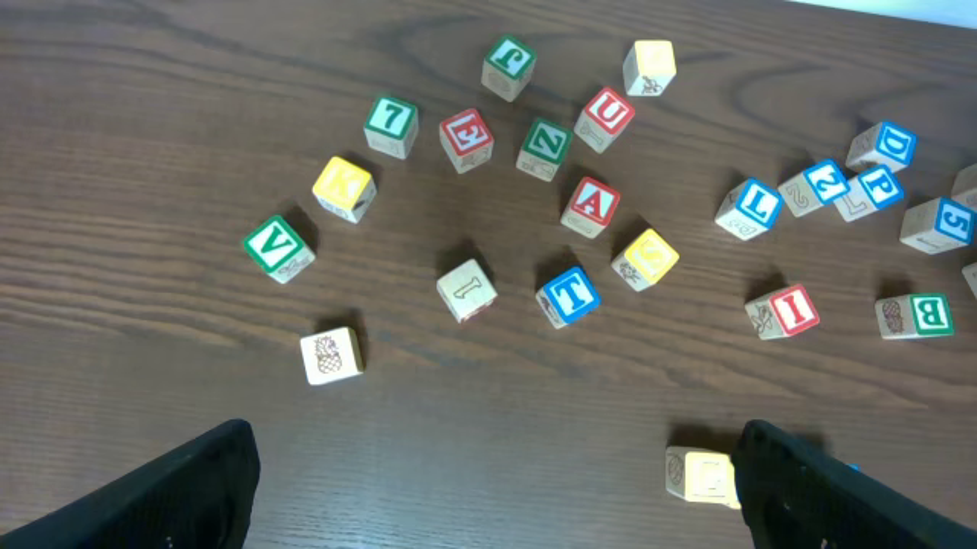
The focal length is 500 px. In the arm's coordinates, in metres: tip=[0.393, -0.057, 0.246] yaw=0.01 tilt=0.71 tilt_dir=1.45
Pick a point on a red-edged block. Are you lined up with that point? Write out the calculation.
Red-edged block: pixel (796, 311)
Where the gripper would land, going straight down: (446, 414)
Error right in the picture ≈ 0.242 m
Error up in the picture ≈ 0.073 m
Picture right, in the arm's axes = (cos(yaw), sin(yaw)) = (cos(0.01), sin(0.01)) = (1.000, 0.010)
Picture up, in the arm's axes = (-sin(yaw), cos(yaw)) = (-0.010, 1.000)
Move = error right * picture right + error up * picture up = 0.242 * (1.000, 0.010) + 0.073 * (-0.010, 1.000) = (0.241, 0.075) m
Target = tip + move = (0.393, -0.057) + (0.241, 0.075) = (0.634, 0.018) m
Length of the move = sqrt(0.241^2 + 0.075^2) = 0.252 m
Lined up (within 0.02 m)? 0.252 >= 0.02, so no
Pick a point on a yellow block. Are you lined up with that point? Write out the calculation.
Yellow block: pixel (344, 180)
Where the gripper would land, going straight down: (446, 414)
Error right in the picture ≈ -0.076 m
Error up in the picture ≈ 0.153 m
Picture right, in the arm's axes = (cos(yaw), sin(yaw)) = (cos(0.01), sin(0.01)) = (1.000, 0.010)
Picture up, in the arm's axes = (-sin(yaw), cos(yaw)) = (-0.010, 1.000)
Move = error right * picture right + error up * picture up = -0.076 * (1.000, 0.010) + 0.153 * (-0.010, 1.000) = (-0.078, 0.152) m
Target = tip + move = (0.393, -0.057) + (-0.078, 0.152) = (0.315, 0.095) m
Length of the move = sqrt((-0.078)^2 + 0.152^2) = 0.171 m
Lined up (within 0.02 m)? 0.171 >= 0.02, so no
